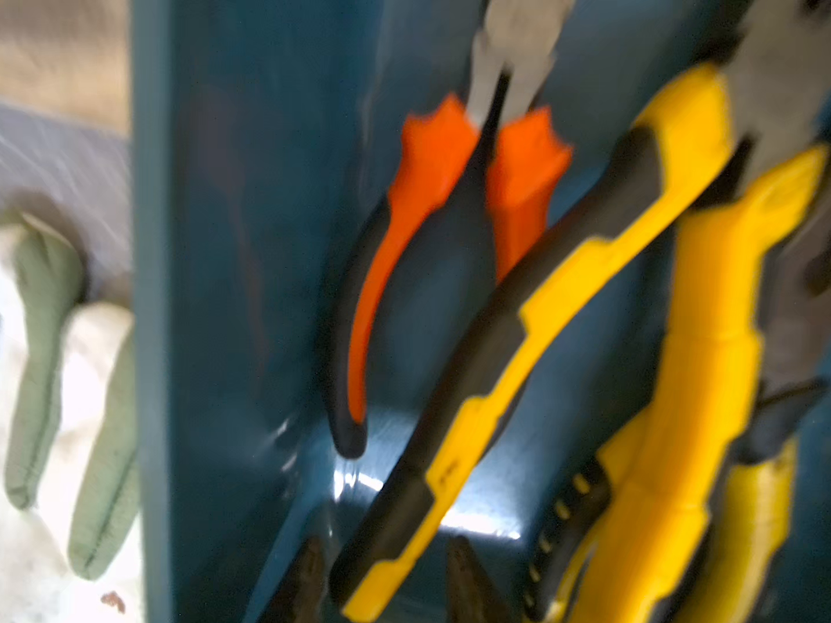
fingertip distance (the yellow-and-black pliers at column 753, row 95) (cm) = 12
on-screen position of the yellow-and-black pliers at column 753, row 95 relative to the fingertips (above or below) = above
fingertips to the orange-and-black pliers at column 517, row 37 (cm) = 11
